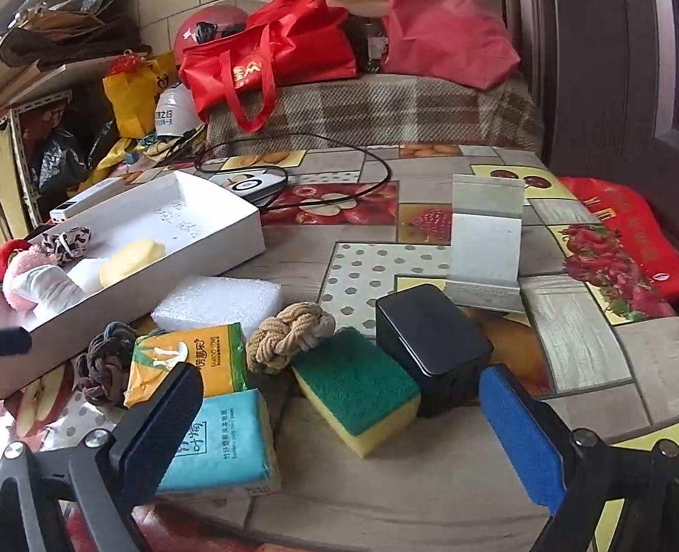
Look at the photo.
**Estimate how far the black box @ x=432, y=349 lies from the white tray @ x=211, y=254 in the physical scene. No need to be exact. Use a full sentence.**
From the white tray @ x=211, y=254 to the black box @ x=432, y=349 it is 195 mm.

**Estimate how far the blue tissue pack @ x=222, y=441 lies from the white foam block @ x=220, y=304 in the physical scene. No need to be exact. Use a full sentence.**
From the white foam block @ x=220, y=304 to the blue tissue pack @ x=222, y=441 it is 112 mm.

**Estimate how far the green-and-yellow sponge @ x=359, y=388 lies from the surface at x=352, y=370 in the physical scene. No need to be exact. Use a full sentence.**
From the surface at x=352, y=370 to the green-and-yellow sponge @ x=359, y=388 it is 11 mm.

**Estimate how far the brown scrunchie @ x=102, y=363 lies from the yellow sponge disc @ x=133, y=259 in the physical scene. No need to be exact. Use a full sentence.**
From the yellow sponge disc @ x=133, y=259 to the brown scrunchie @ x=102, y=363 it is 122 mm.

